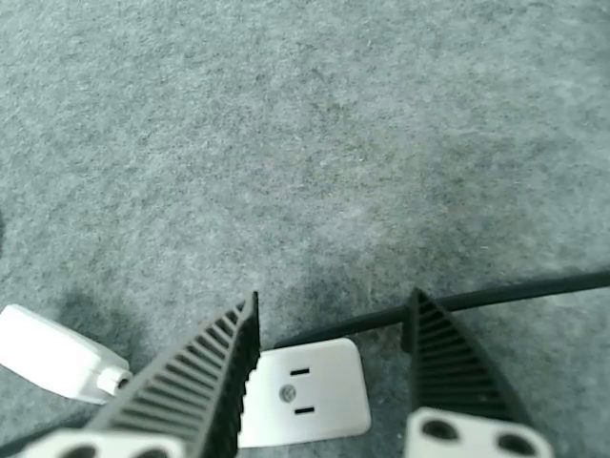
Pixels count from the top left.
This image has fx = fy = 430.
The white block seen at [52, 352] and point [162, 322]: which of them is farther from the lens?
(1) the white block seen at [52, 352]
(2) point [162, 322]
2
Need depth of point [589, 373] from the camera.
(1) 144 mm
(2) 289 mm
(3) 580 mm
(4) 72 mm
1
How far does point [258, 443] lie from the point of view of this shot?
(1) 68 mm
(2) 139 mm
2
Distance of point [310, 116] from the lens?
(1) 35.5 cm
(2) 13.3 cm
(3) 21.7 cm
3
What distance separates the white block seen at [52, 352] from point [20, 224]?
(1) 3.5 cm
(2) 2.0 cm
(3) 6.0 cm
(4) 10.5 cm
4
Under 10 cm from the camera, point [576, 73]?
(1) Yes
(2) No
2
